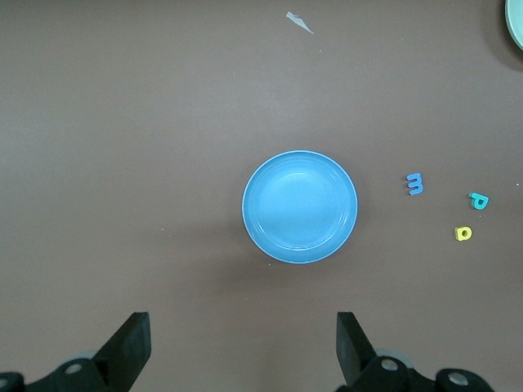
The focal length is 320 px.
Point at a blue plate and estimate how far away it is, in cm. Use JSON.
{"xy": [300, 199], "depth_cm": 56.0}
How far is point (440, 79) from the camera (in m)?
0.534
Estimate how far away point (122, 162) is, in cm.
55.7
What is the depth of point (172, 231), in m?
0.573
